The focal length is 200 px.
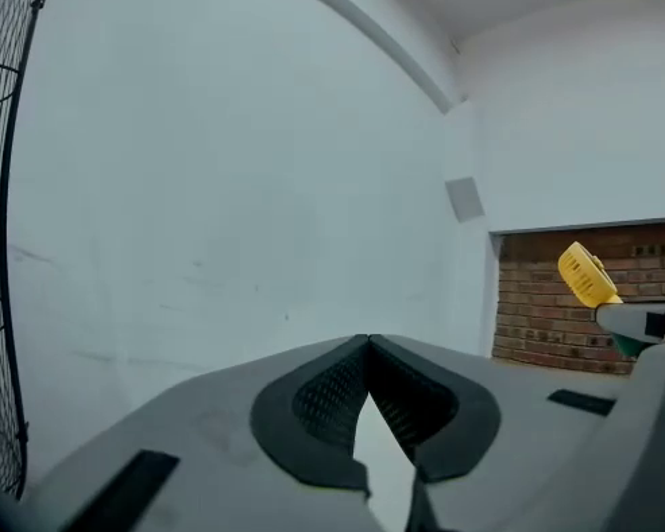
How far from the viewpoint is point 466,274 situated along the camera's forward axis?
0.841 m

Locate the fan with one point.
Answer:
[584,272]

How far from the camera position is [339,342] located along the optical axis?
0.103 m

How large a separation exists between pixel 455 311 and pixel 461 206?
515 mm

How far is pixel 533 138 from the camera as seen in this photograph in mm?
577

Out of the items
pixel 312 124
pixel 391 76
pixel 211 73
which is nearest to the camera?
pixel 211 73

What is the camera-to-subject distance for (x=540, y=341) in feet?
2.147

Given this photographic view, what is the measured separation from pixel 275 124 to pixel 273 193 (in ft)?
0.541

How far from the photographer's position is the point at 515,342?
75.2 cm

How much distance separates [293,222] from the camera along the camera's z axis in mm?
439

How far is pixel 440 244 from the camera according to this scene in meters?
0.802

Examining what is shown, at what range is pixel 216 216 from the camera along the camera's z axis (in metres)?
0.353

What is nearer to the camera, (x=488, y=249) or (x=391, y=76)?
(x=391, y=76)

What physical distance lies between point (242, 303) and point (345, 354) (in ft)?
1.156

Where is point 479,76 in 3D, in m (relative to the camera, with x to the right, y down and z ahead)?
(0.930, -1.229, 0.766)

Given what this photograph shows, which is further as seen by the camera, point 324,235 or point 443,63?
point 443,63

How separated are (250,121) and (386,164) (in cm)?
42.8

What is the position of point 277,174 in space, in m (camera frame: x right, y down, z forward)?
(-0.123, -0.194, 0.409)
